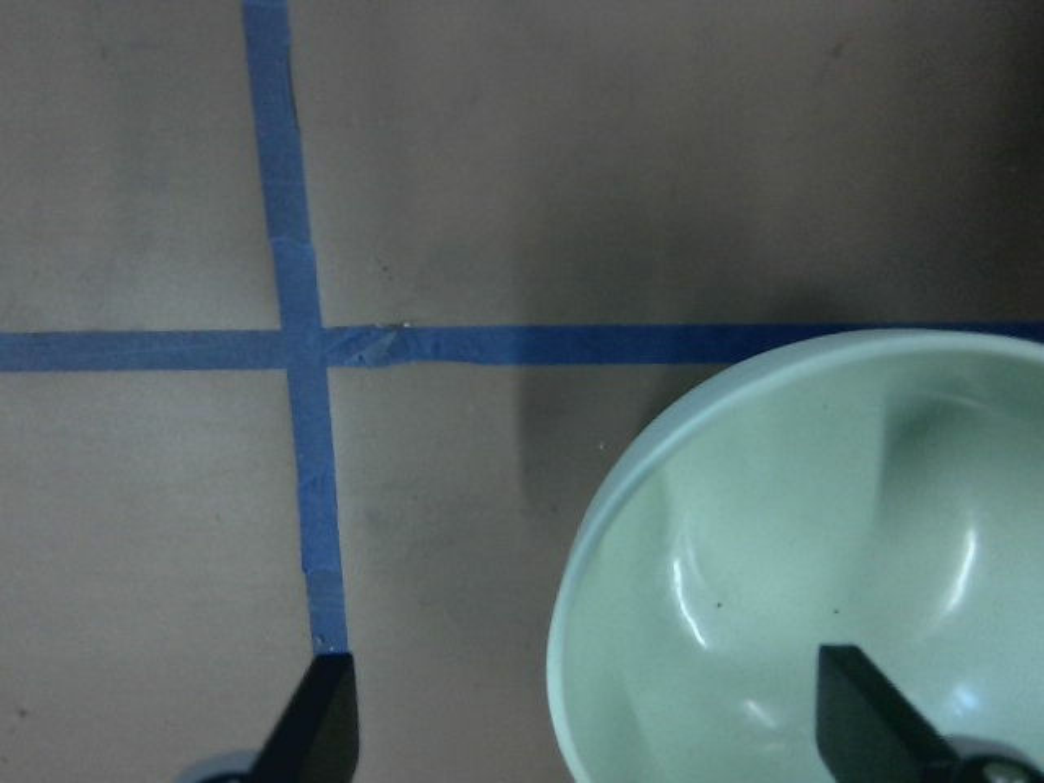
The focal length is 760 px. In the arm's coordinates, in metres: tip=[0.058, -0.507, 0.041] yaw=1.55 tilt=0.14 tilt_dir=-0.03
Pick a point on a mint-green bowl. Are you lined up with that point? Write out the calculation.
Mint-green bowl: at (842, 490)
Where the gripper would land: (581, 664)
Error right in the picture: about 0.070 m
Error up in the picture: about 0.022 m
Picture right, in the arm's axes = (cos(yaw), sin(yaw)) = (cos(1.55), sin(1.55)) = (0.021, 1.000)
Picture up, in the arm's axes = (-sin(yaw), cos(yaw)) = (-1.000, 0.021)
Move = error right * picture right + error up * picture up = 0.070 * (0.021, 1.000) + 0.022 * (-1.000, 0.021) = (-0.021, 0.070) m
New position = tip + move = (0.058, -0.507) + (-0.021, 0.070) = (0.037, -0.437) m
Distance to move = sqrt((-0.021)^2 + 0.070^2) = 0.073 m
Lined up (within 0.02 m)? 0.073 >= 0.02, so no
